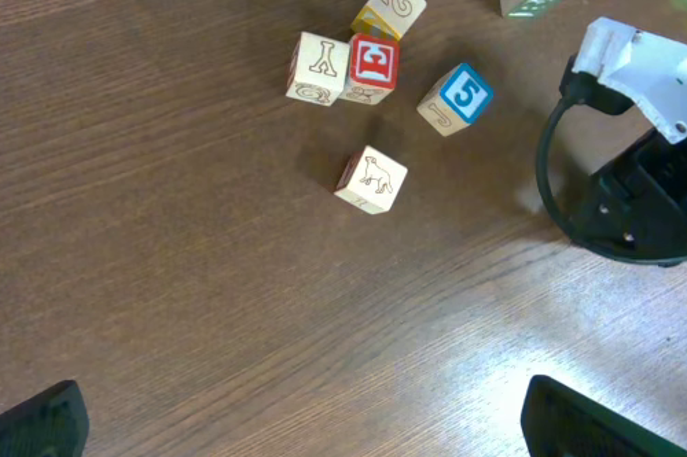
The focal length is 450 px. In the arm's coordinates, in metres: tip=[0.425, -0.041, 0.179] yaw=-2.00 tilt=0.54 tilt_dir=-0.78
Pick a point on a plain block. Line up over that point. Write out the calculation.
Plain block: pixel (316, 69)
Where the gripper would land: (245, 312)
Gap right in the image ≈ 0.037 m
Gap up in the image ≈ 0.145 m
Image right, in the arm's axes = (cos(yaw), sin(yaw)) = (cos(-2.00), sin(-2.00)) = (-0.416, -0.909)
Image up, in the arm's axes = (-sin(yaw), cos(yaw)) = (0.909, -0.416)
Move = gap right × image right + gap up × image up = 0.037 × (-0.416, -0.909) + 0.145 × (0.909, -0.416) = (0.116, -0.094) m
New position = tip + move = (0.425, -0.041) + (0.116, -0.094) = (0.541, -0.135) m
Length of the move = √(0.116² + (-0.094)²) = 0.149 m
Lined up before the move (within 0.02 m)? 0.149 ≥ 0.02, so no
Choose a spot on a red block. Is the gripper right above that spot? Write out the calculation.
Red block: pixel (374, 66)
Where the gripper would land: (245, 312)
Gap right in the image ≈ 0.073 m
Gap up in the image ≈ 0.151 m
Image right, in the arm's axes = (cos(yaw), sin(yaw)) = (cos(-2.00), sin(-2.00)) = (-0.416, -0.909)
Image up, in the arm's axes = (-sin(yaw), cos(yaw)) = (0.909, -0.416)
Move = gap right × image right + gap up × image up = 0.073 × (-0.416, -0.909) + 0.151 × (0.909, -0.416) = (0.107, -0.129) m
New position = tip + move = (0.425, -0.041) + (0.107, -0.129) = (0.532, -0.170) m
Length of the move = √(0.107² + (-0.129)²) = 0.168 m
Lined up (within 0.02 m)? 0.168 ≥ 0.02, so no
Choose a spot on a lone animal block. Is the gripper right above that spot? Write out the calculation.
Lone animal block: pixel (371, 176)
Where the gripper would land: (245, 312)
Gap right in the image ≈ 0.072 m
Gap up in the image ≈ 0.083 m
Image right, in the arm's axes = (cos(yaw), sin(yaw)) = (cos(-2.00), sin(-2.00)) = (-0.416, -0.909)
Image up, in the arm's axes = (-sin(yaw), cos(yaw)) = (0.909, -0.416)
Move = gap right × image right + gap up × image up = 0.072 × (-0.416, -0.909) + 0.083 × (0.909, -0.416) = (0.045, -0.100) m
New position = tip + move = (0.425, -0.041) + (0.045, -0.100) = (0.470, -0.141) m
Length of the move = √(0.045² + (-0.100)²) = 0.110 m
Lined up (within 0.02 m)? 0.110 ≥ 0.02, so no
